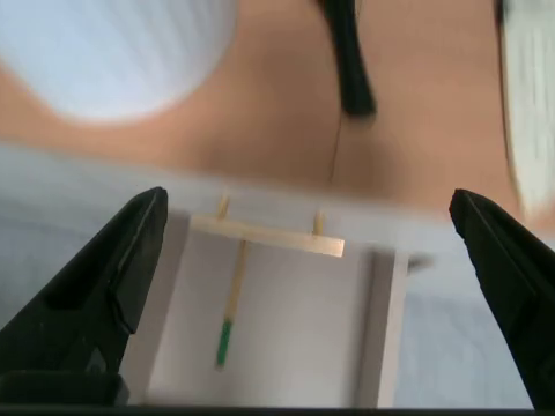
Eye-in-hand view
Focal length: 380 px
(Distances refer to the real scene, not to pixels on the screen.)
The vector from the spot at pixel (x=546, y=205) to the spot at pixel (x=180, y=274) has a length of 21.0 inches.
The spot at pixel (x=157, y=399) is at a depth of 23.4 inches.
When the spot at pixel (x=180, y=274) and the spot at pixel (x=390, y=136) are compared by distance to the camera, the closer is the spot at pixel (x=390, y=136).
From where the picture was taken, the spot at pixel (x=189, y=156) is about 9.1 inches away.
Of the spot at pixel (x=194, y=273) and the spot at pixel (x=183, y=101), the shallower in depth is the spot at pixel (x=183, y=101).
In camera coordinates, the spot at pixel (x=546, y=205) has a depth of 8.6 inches.
